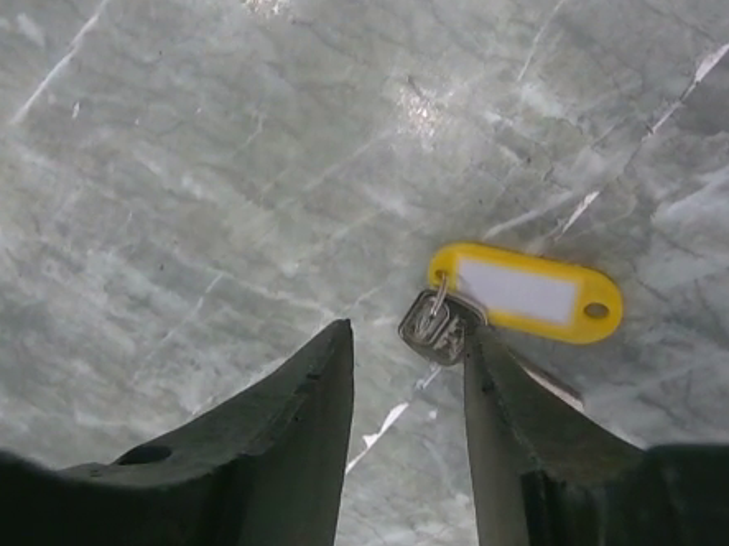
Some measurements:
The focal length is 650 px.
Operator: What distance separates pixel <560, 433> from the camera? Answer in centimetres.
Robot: ~8 cm.
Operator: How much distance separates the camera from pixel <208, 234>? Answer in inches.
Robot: ~7 in.
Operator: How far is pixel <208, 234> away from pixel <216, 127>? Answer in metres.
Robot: ~0.03 m.
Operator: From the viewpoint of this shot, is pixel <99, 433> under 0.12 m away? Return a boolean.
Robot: False
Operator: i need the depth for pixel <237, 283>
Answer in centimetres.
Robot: ~19 cm.
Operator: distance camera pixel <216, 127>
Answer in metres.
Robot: ~0.17 m.
